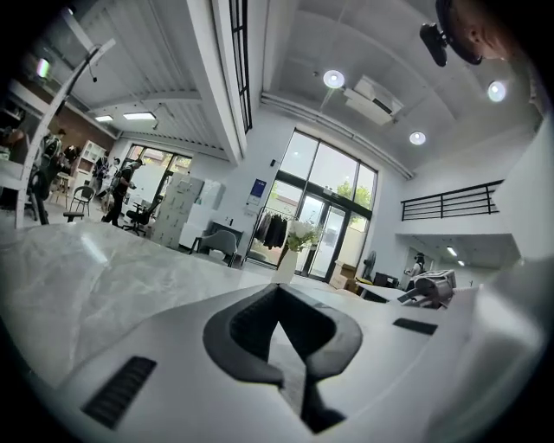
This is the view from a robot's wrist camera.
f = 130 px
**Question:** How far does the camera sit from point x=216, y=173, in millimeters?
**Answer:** 3179 mm

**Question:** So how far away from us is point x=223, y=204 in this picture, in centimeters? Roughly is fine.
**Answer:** 315 cm

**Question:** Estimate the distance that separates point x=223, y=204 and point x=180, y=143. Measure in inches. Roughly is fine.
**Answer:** 96 in

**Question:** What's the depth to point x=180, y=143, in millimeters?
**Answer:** 3022 mm

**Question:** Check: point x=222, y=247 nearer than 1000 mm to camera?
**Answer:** no

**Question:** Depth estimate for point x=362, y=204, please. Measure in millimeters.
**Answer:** 3975 mm

